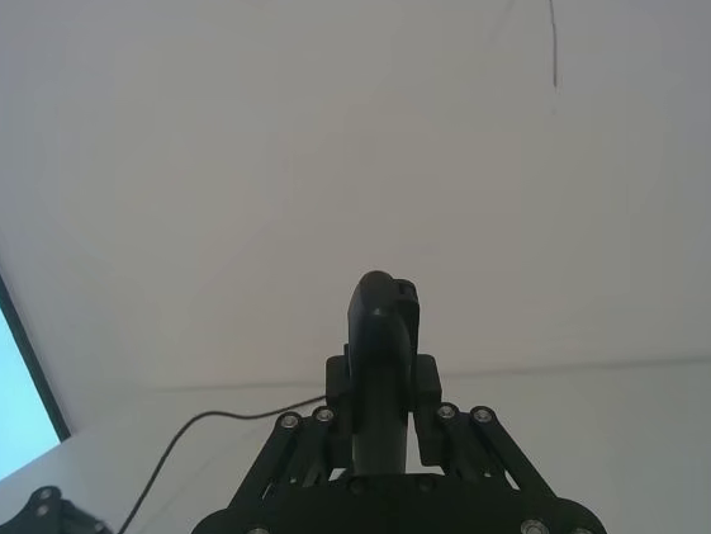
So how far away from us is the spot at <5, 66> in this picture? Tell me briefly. It's about 781 millimetres away.
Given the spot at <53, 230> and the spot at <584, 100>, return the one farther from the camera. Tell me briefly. Farther: the spot at <53, 230>
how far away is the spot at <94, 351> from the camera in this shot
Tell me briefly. I'd estimate 900 millimetres.
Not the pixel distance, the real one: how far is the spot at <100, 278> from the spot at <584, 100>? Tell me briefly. It's about 755 millimetres.
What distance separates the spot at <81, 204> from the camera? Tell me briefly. It's roughly 794 millimetres from the lens.
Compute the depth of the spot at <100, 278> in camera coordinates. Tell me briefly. 828 millimetres, roughly.
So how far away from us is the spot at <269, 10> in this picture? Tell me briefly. Maybe 574 millimetres.
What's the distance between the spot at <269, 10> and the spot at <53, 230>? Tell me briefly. I'd say 546 millimetres.
